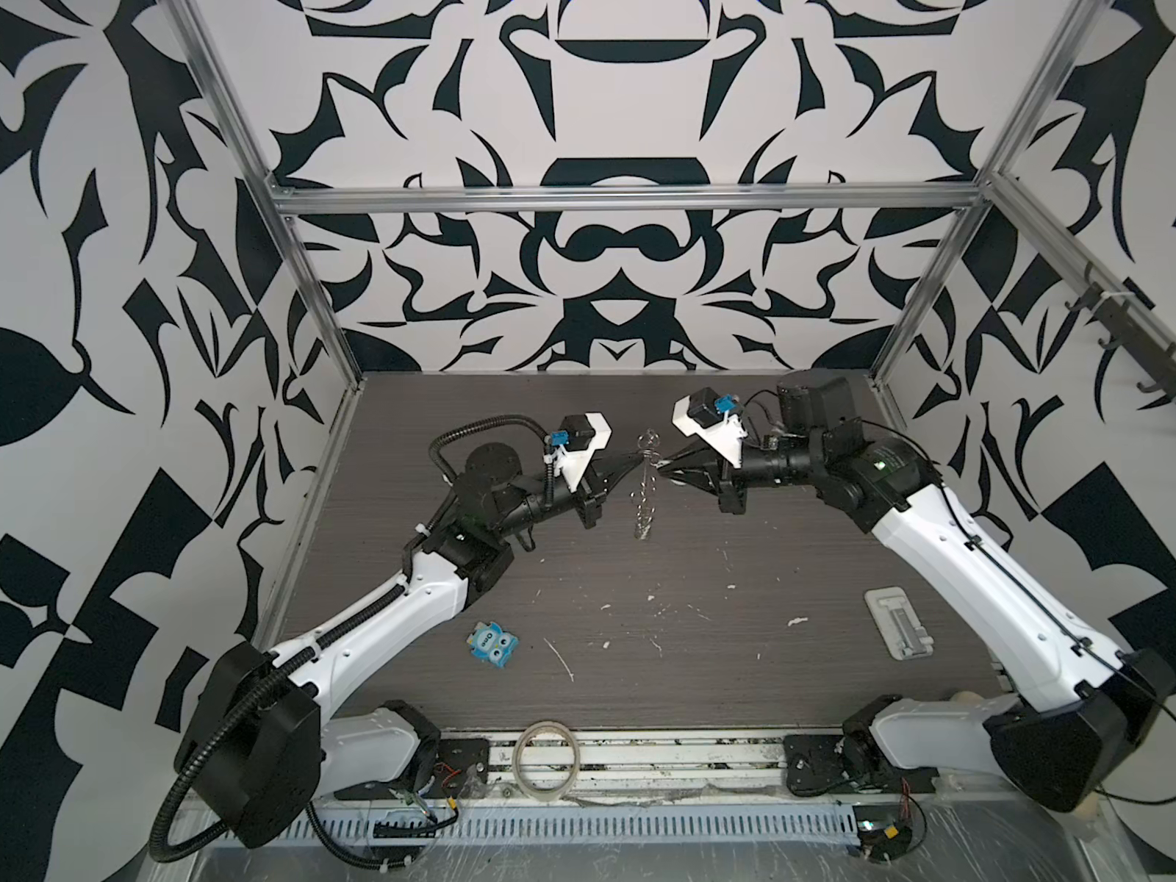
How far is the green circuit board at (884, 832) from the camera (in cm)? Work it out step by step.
Opposite edges: (856, 832), (911, 832)
True size ≈ 6.8 cm
Apparent size = 911 - 856 = 55 px
Focal length ≈ 560 px
Depth = focal length × true size / apparent size = 560 × 6.8 / 55 = 69.2 cm
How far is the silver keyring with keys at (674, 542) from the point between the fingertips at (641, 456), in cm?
33.0
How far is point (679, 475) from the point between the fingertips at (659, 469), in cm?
2.5
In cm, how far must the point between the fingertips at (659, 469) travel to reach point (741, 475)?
10.7
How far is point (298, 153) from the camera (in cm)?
89.8
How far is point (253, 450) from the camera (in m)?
0.933
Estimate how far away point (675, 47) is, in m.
0.791
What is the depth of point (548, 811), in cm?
72.5
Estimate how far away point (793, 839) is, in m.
0.709
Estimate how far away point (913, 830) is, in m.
0.720
